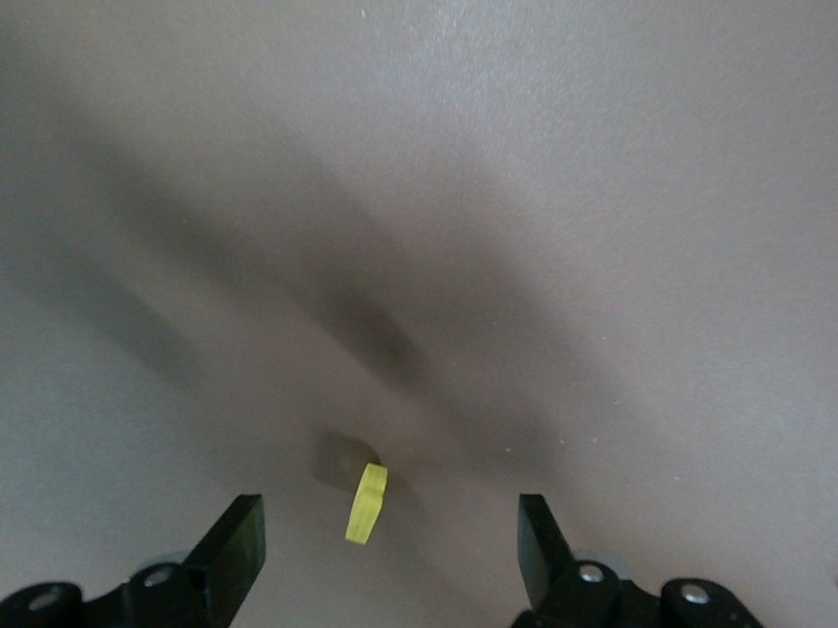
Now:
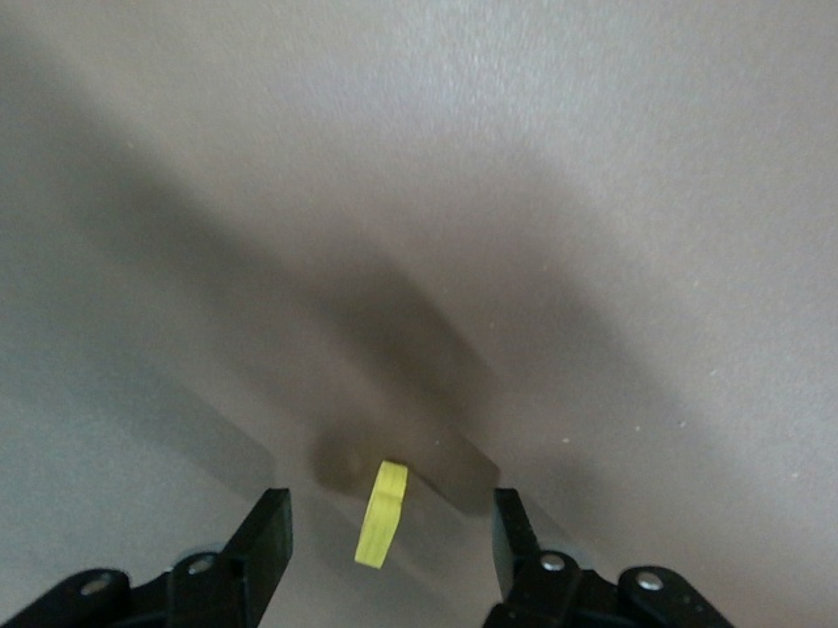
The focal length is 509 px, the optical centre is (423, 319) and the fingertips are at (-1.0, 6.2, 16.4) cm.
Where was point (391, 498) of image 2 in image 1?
[375, 491]
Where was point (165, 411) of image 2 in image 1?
[168, 406]
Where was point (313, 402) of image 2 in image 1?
[302, 401]
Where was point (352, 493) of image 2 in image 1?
[342, 486]
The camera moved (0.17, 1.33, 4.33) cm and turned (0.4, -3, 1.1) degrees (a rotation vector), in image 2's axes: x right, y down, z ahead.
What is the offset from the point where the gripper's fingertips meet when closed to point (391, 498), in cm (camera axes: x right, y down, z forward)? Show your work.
Match in image 1: (375, 491)
Lens distortion: small, but the point shifts too little to triangulate reliably
Depth ≈ 14.2 cm
Right of the camera = (x - centre x) × depth / focal length = (391 - 423) × 14.2 / 509 = -0.9 cm
Down from the camera = (y - centre y) × depth / focal length = (498 - 319) × 14.2 / 509 = 5.0 cm
Offset = (right, down, depth) - fingertips = (-0.9, 5.0, 14.2) - (-1.0, 6.2, 16.4) = (0.1, -1.2, -2.2) cm
Between the fingers? maybe
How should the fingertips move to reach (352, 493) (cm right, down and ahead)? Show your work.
Match in image 1: (342, 486)
Lens distortion: small
With the camera's turn undone = (342, 486) rotated by (-0.4, 3, -1.1) degrees = (372, 490)
Parallax in x = 372 - 352 = 20 px
Pixels from centre = 372 - 423 = -51 px
Depth = (focal length × move right - pixels from centre × move ahead) / parallax = (509 × 0.17 - (-51) × 4.33) / 20 = (86.53 - (-220.83)) / 20 = 307.36 / 20 = 15.4 cm
Right of the camera = (x - centre x) × depth / focal length = (352 - 423) × 15.4 / 509 = -2.1 cm
Down from the camera = (y - centre y) × depth / focal length = (493 - 319) × 15.4 / 509 = 5.3 cm
Offset = (right, down, depth) - fingertips = (-2.1, 5.3, 15.4) - (-1.0, 6.2, 16.4) = (-1.1, -0.9, -1.0) cm
Between the fingers? maybe
